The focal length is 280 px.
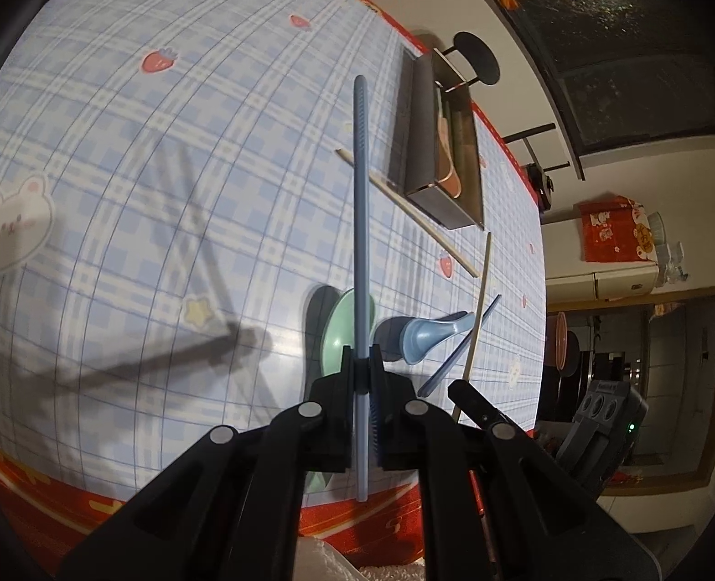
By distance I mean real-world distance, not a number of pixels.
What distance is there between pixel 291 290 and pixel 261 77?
0.533 ft

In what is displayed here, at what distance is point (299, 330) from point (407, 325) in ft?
0.275

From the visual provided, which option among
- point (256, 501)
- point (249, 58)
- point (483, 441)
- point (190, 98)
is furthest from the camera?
point (249, 58)

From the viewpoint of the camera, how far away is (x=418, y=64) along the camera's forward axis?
0.956 ft

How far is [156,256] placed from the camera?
4.59 inches

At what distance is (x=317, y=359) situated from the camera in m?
0.176

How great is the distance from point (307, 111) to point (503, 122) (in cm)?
147.4

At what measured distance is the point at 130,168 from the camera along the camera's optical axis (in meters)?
0.104

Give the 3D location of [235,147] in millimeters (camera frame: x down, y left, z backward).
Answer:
(-88, 76, -147)

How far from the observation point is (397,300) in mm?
230

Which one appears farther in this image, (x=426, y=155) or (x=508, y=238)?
(x=508, y=238)

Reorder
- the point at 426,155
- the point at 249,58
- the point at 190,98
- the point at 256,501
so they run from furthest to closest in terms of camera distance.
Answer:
the point at 426,155
the point at 249,58
the point at 190,98
the point at 256,501

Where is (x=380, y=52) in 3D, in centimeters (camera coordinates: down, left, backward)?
(-29.5, -2.8, -25.6)

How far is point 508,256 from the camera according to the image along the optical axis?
42.4cm

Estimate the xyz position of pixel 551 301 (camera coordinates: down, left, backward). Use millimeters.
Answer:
(89, -1525, -1833)

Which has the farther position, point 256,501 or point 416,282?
point 416,282

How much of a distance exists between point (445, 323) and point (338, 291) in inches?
4.38

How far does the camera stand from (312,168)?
184 mm

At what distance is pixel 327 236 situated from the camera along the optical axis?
7.44 inches

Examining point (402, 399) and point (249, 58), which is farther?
point (249, 58)

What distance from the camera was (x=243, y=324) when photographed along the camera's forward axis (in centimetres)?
14.6

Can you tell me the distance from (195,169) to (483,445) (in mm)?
183

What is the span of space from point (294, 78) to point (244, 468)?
0.250 m
